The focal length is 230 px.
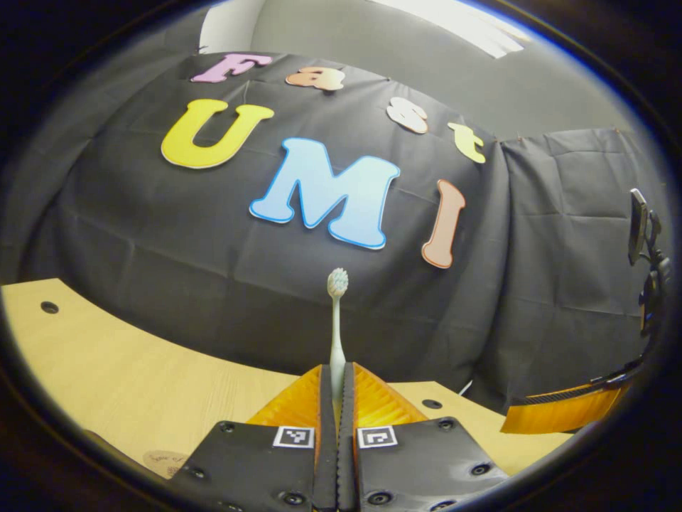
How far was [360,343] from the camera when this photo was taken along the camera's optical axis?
631 millimetres

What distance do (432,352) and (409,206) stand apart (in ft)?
1.94

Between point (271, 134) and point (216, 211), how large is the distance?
12.68 inches

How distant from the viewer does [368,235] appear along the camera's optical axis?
0.66m

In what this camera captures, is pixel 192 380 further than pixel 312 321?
No

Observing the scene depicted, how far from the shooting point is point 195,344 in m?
0.50

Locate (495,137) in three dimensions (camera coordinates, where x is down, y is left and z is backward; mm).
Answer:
(-796, -908, -920)

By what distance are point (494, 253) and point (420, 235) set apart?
16.77 inches

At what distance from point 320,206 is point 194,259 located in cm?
39.0

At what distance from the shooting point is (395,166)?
2.319 ft

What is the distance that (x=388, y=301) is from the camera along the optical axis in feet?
2.18

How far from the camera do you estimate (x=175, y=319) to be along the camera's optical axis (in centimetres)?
48.8

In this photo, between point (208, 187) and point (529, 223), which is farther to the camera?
point (529, 223)

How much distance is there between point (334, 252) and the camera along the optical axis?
63.2 cm

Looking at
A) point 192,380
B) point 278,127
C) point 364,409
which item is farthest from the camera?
point 278,127

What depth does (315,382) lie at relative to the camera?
11.1 cm

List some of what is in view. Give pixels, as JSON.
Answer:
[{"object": "slim pale plastic toothbrush", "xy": [337, 320]}]

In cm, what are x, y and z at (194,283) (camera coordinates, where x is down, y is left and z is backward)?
(8.1, 39.4, -51.4)
